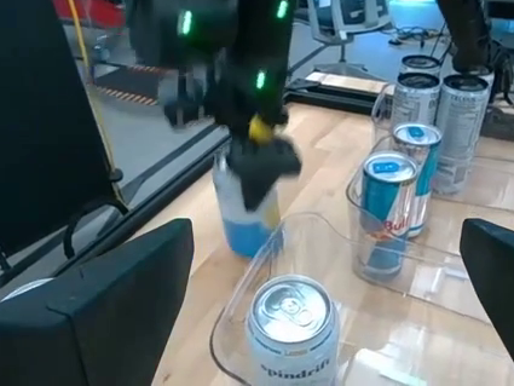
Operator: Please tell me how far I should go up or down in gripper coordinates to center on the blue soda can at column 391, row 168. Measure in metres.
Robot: 0.071 m down.
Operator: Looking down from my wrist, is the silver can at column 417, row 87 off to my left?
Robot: No.
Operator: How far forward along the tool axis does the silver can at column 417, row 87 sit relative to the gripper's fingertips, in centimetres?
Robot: About 40.1 cm.
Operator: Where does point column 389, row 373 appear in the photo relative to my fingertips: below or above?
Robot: Below.
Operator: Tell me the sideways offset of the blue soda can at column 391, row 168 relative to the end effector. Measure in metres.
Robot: 0.083 m to the right.
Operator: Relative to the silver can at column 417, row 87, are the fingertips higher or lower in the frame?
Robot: Lower.
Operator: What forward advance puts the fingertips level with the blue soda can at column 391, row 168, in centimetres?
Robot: About 25.9 cm.
